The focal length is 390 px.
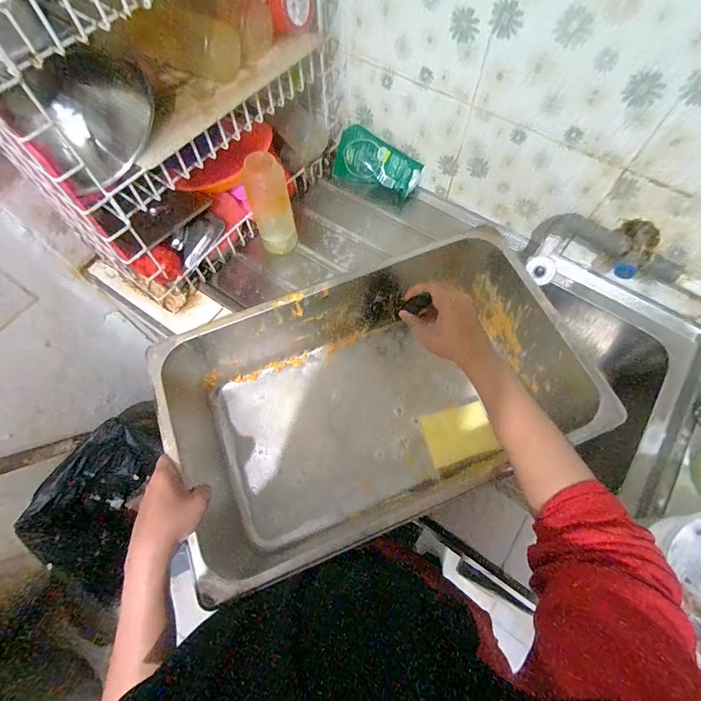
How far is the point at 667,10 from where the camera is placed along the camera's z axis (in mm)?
424

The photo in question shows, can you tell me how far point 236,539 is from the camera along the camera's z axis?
0.541 m

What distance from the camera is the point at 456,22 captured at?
0.554 meters

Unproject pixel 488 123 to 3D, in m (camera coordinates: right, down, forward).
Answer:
(0.228, -0.376, 0.642)

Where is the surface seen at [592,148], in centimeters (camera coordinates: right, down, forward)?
(36.0, -30.0, 57.7)

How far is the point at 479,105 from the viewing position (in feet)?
2.050

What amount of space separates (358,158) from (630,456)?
0.744 metres

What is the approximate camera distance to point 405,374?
643 millimetres

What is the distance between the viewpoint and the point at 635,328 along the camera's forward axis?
751 millimetres

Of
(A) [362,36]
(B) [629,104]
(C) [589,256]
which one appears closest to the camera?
(B) [629,104]

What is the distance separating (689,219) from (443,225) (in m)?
0.385

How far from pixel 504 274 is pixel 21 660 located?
4.824ft

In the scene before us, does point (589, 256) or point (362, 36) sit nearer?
point (362, 36)

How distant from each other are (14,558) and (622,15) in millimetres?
1598

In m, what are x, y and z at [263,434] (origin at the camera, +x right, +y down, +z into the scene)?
(-0.138, 0.134, 0.620)

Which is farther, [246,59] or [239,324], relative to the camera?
[246,59]

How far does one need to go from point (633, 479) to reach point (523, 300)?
0.335 metres

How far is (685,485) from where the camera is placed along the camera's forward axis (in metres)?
0.583

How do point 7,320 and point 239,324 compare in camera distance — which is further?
point 7,320

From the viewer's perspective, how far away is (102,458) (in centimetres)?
106.1

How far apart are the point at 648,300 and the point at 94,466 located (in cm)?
134.4

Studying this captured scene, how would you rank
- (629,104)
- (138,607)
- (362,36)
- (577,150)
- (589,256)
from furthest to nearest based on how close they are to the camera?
(589,256) → (362,36) → (577,150) → (629,104) → (138,607)

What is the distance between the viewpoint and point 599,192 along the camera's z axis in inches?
24.46
